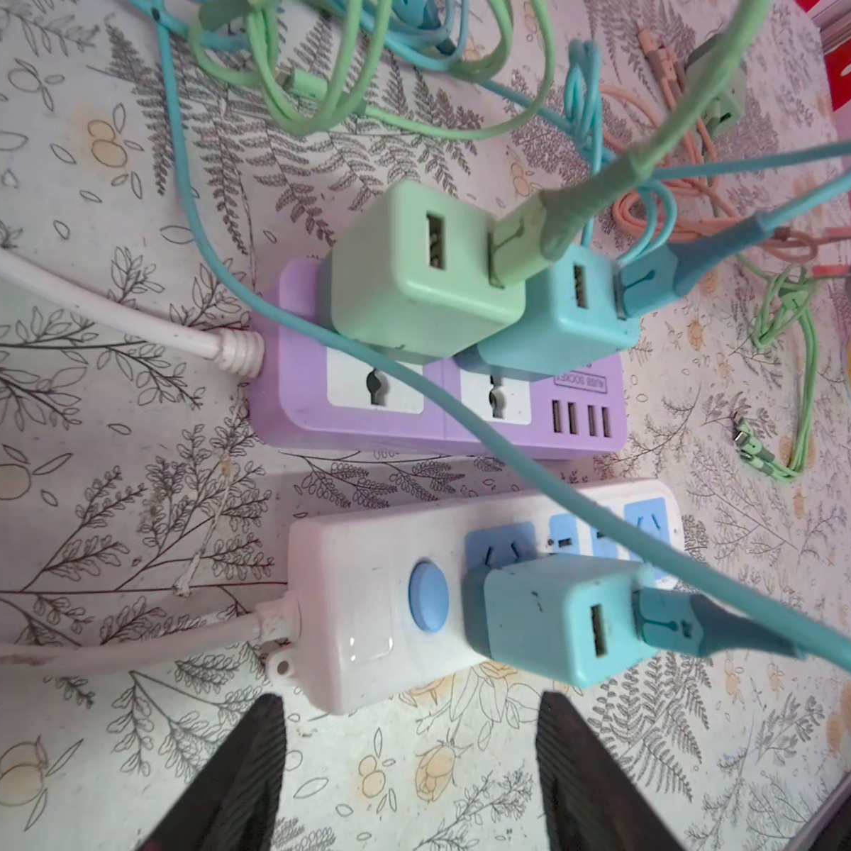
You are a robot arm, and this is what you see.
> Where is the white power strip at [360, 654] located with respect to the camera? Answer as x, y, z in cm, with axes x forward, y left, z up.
(13.6, 1.5, -5.5)
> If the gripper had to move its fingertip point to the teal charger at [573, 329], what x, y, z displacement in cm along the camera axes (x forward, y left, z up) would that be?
(3.9, -4.5, 8.1)
